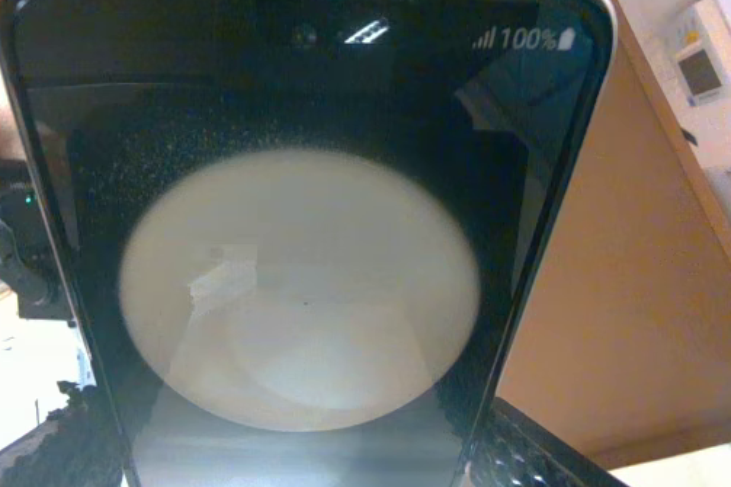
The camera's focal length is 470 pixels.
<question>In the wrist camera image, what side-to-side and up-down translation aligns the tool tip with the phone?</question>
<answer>Relative to where the gripper currently aims, the phone lies 0.1 centimetres right and 5.7 centimetres up.</answer>
